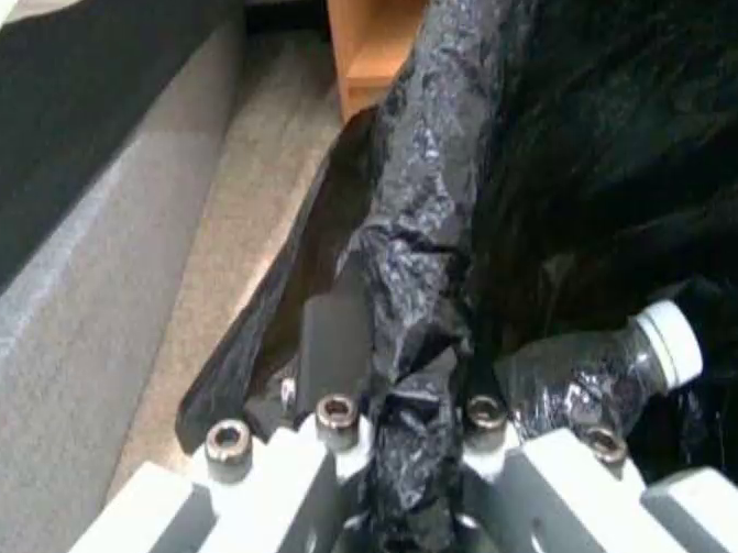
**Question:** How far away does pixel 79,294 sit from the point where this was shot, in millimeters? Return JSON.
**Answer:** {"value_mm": 433}

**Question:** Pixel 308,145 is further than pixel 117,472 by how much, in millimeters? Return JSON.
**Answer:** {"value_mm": 328}

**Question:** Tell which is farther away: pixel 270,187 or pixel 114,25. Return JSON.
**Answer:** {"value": "pixel 270,187"}

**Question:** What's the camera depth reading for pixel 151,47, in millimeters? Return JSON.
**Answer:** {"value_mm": 508}

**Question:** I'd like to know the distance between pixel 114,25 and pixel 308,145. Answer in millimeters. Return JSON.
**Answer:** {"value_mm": 382}

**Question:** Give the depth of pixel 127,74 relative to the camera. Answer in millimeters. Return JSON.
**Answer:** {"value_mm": 475}

